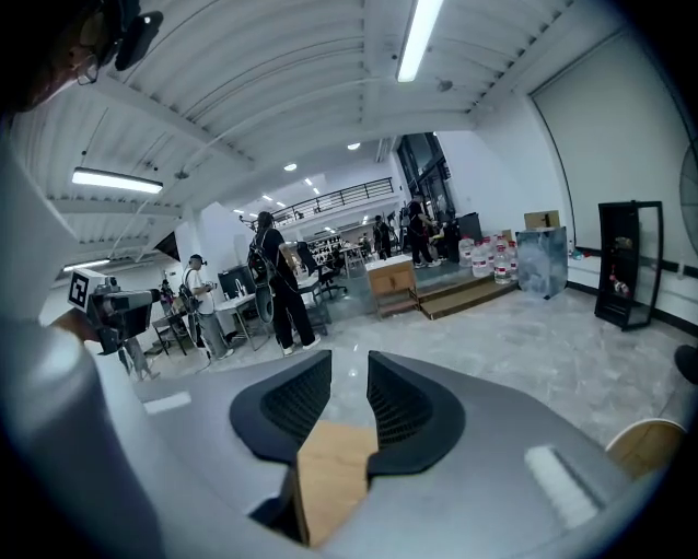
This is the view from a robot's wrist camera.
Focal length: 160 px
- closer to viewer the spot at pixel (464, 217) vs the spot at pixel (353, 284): the spot at pixel (464, 217)
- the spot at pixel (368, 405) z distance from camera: 3.5 feet
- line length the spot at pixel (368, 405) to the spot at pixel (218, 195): 11.8 feet
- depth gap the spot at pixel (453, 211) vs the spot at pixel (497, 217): 4.0 feet
